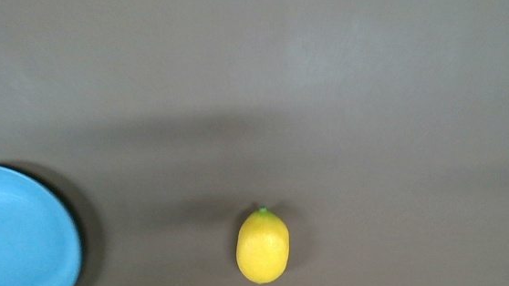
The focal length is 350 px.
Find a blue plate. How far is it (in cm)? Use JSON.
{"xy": [36, 252], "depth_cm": 42.7}
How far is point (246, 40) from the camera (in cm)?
38.7
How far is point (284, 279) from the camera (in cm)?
45.0
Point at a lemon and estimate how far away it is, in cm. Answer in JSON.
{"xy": [263, 236], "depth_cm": 38.1}
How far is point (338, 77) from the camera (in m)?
0.397
